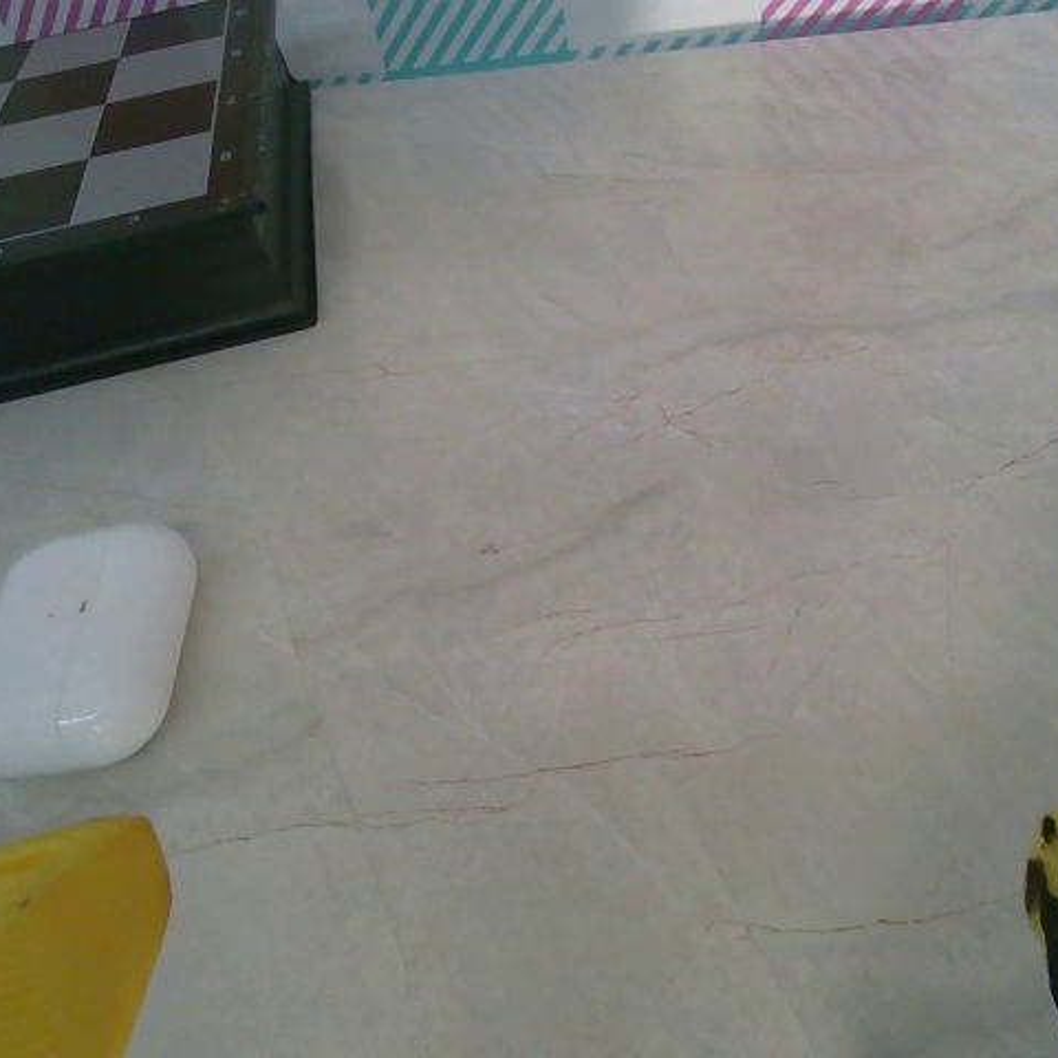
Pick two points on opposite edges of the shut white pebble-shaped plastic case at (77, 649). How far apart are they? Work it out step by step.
Actual span ≈ 5.7 cm
Endpoints: (36, 774), (119, 525)
Span in pixels = √((119 - 36)² + (774 - 525)²) = 262 px
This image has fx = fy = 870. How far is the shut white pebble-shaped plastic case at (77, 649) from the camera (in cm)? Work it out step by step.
Depth = focal length · actual span / span in pixels = 870 · 5.7 / 262 = 18.9 cm
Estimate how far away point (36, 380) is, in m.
0.266
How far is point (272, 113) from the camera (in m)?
0.291
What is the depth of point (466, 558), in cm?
20.8
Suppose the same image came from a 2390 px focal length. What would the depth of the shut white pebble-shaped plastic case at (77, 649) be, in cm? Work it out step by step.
Depth = focal length · actual span / span in pixels = 2390 · 5.7 / 262 = 52.0 cm
